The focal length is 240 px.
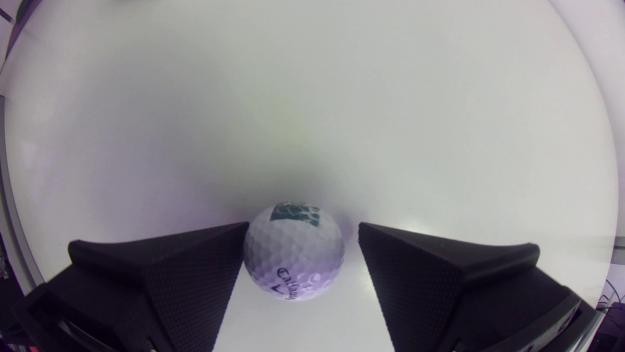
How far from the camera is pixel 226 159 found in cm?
12.2

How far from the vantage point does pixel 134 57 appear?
0.12m

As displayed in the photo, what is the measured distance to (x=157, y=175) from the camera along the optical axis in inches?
4.64

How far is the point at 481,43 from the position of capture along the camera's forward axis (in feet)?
0.47

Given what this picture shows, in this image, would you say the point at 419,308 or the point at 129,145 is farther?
the point at 129,145

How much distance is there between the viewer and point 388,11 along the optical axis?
137 mm

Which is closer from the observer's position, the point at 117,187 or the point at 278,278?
the point at 278,278

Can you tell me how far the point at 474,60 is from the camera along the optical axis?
140 mm

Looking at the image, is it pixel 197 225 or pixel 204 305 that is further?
pixel 197 225

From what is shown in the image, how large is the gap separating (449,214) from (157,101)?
19.4 cm

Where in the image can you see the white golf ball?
[294,258]

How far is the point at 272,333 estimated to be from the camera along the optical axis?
0.381 feet

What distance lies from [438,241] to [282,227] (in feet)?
0.20

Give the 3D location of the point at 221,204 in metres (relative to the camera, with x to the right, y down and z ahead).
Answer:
(-0.048, 0.016, 0.120)

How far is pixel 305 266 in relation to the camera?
9.0 centimetres

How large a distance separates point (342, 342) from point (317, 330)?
20 mm

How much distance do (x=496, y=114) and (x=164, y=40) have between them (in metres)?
0.25

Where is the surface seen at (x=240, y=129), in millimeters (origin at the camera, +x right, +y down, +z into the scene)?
(-38, -25, 123)
